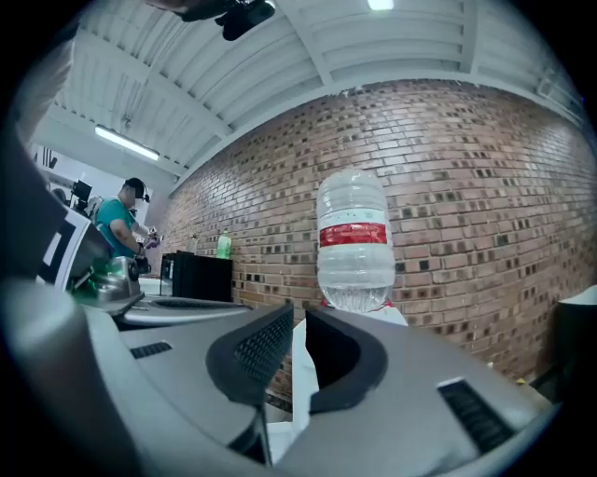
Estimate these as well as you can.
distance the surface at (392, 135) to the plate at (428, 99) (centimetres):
plate not visible
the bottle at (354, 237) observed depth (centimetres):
35.0
